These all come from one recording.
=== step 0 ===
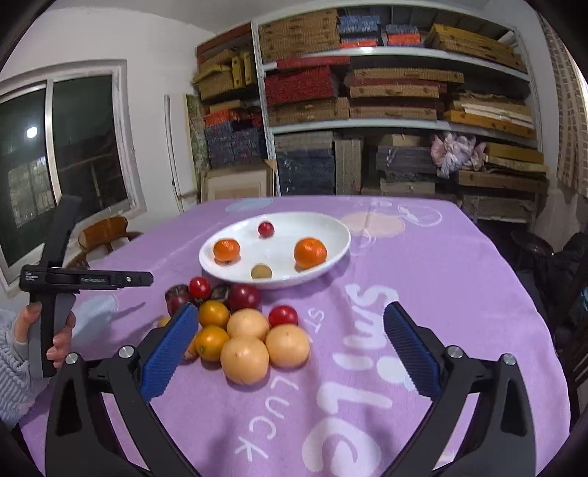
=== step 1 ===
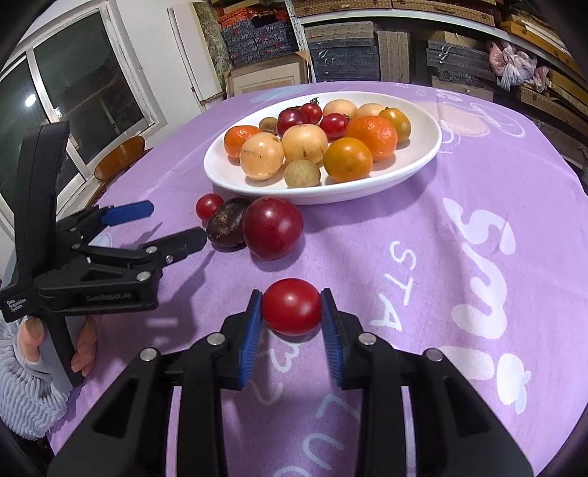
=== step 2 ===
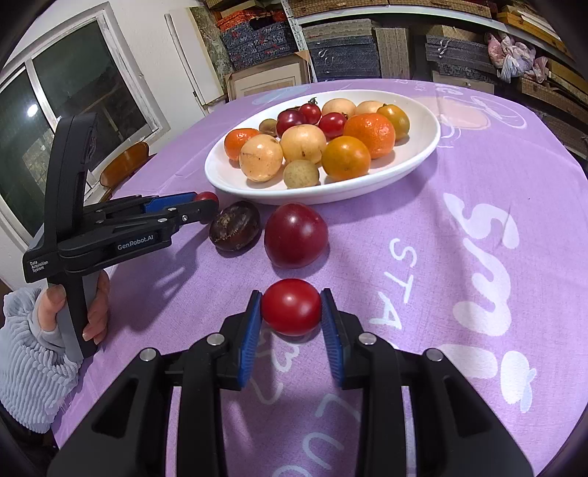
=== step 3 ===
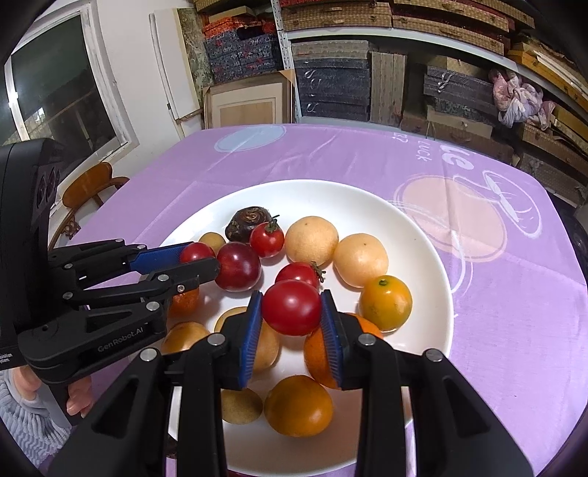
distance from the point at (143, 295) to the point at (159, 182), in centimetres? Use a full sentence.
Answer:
The Euclidean distance from the point at (143, 295) to the point at (159, 182) measures 37.9 cm.
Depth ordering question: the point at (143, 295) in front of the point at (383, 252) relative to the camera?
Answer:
yes
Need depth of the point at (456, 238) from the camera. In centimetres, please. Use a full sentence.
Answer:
The distance between the lens and the point at (456, 238) is 19.8 cm.
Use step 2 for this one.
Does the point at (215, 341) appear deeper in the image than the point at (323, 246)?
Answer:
no
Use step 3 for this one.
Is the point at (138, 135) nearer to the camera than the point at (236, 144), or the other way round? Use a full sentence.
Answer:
Comparing how far the point at (236, 144) and the point at (138, 135) are from the camera, the nearer is the point at (236, 144).
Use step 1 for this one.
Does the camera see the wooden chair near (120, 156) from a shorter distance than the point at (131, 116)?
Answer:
yes
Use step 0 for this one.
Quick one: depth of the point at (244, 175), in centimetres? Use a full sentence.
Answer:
The point at (244, 175) sits 150.1 cm from the camera.
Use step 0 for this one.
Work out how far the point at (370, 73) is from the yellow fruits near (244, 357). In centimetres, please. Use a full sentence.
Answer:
The real-world distance between the point at (370, 73) and the yellow fruits near (244, 357) is approximately 150.6 cm.
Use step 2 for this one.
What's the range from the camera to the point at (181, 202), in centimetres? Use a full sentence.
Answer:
Judging by eye, the point at (181, 202) is 20.8 cm from the camera.
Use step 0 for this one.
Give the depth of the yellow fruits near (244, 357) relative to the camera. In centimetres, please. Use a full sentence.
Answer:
The depth at the yellow fruits near (244, 357) is 17.4 cm.
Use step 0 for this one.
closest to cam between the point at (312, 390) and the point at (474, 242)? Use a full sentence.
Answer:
Of the point at (312, 390) and the point at (474, 242), the shallower in depth is the point at (312, 390).
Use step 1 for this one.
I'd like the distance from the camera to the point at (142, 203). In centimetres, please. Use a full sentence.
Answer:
The range from the camera to the point at (142, 203) is 19.7 cm.
